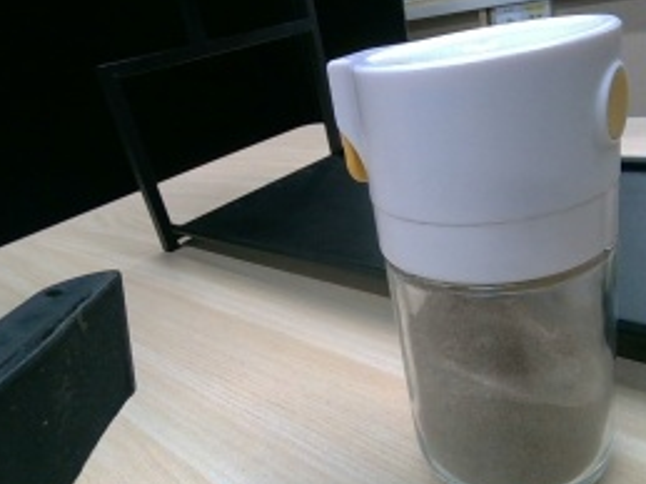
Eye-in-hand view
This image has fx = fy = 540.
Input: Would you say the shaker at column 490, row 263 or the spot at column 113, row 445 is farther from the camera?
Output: the spot at column 113, row 445
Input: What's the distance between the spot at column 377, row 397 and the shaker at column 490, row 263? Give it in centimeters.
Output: 11.4 centimeters
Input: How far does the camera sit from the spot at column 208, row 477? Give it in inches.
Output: 8.1 inches
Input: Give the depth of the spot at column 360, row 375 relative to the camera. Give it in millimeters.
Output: 243 millimeters
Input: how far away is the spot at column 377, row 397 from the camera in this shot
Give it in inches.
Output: 8.9 inches
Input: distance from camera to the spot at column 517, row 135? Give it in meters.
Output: 0.116 meters
